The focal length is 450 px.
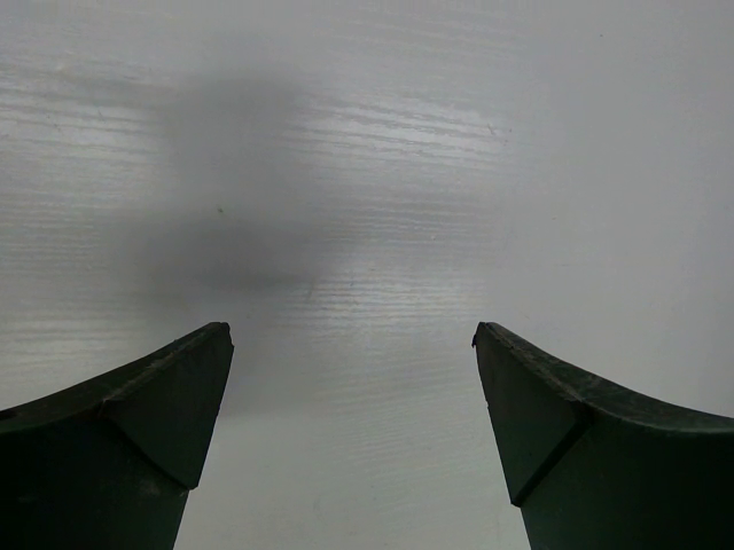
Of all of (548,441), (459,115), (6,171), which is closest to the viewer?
(548,441)

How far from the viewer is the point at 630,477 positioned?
6.4cm

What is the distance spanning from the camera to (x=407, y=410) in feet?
0.728

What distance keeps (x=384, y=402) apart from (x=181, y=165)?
0.137m

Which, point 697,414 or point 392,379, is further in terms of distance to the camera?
point 392,379

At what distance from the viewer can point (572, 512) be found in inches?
3.22

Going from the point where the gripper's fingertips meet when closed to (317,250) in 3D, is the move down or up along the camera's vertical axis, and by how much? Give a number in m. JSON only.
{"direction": "up", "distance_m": 0.029}

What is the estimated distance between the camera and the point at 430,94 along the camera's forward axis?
0.178 metres

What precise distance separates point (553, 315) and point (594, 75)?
4.58 inches

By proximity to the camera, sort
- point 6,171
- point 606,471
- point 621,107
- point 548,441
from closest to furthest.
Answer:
point 606,471 → point 548,441 → point 6,171 → point 621,107

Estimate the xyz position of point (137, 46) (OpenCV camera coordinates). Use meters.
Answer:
(-0.074, -0.075, 0.142)

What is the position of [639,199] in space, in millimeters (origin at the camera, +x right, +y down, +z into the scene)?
(140, -42, 231)

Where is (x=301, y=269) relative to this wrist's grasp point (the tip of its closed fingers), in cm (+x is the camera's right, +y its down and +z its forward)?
(-2.2, -2.1, 3.3)

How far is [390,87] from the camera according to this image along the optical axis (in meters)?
0.172

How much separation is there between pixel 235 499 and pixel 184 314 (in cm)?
9.3

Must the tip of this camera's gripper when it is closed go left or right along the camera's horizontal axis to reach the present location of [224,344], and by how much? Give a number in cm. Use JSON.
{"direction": "left", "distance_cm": 4.1}

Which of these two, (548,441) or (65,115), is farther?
(65,115)

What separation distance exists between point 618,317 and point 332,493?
7.21 inches

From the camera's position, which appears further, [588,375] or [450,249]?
[450,249]

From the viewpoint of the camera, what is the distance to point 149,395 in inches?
3.76

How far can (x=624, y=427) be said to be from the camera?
6.5 cm

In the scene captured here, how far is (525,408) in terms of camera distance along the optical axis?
10.5 centimetres

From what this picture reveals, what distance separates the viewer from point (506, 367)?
12.0 centimetres

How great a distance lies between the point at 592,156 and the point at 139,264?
0.668 ft

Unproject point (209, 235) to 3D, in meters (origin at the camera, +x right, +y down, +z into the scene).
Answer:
(-0.060, -0.017, 0.167)

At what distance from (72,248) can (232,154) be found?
6.3 centimetres

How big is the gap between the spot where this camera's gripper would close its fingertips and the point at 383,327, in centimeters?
5.5
